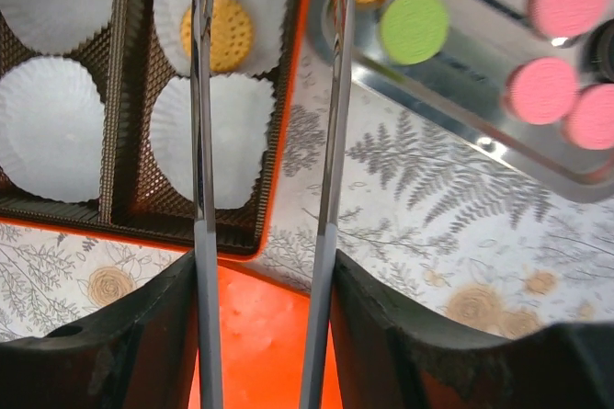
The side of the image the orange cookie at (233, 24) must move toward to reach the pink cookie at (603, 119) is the right.
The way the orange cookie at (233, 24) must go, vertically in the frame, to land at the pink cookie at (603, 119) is down.
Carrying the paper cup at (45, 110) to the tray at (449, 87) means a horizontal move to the right in the frame.
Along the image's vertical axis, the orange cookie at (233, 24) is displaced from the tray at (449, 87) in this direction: up.
